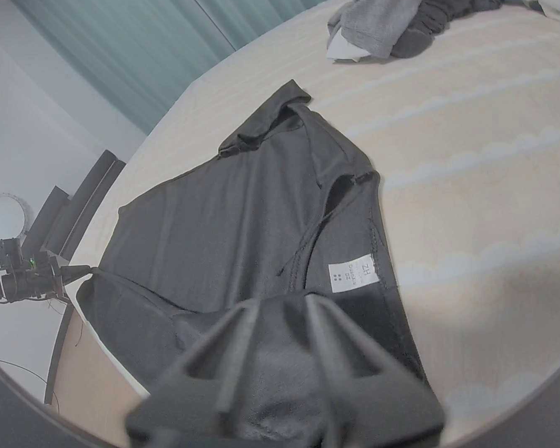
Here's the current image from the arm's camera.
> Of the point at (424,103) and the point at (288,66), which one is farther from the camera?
the point at (288,66)
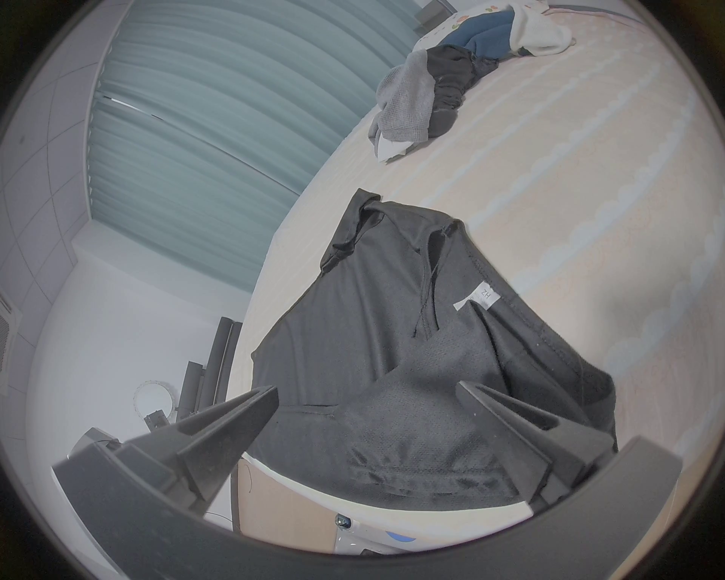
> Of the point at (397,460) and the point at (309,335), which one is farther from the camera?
the point at (309,335)
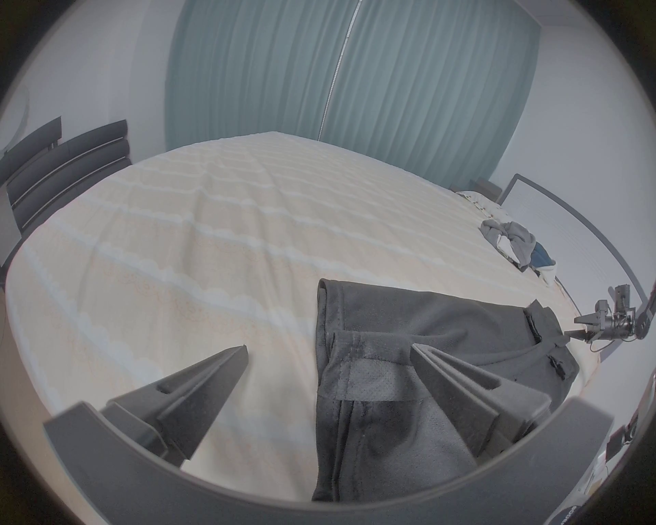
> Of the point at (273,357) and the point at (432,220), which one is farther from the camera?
the point at (432,220)
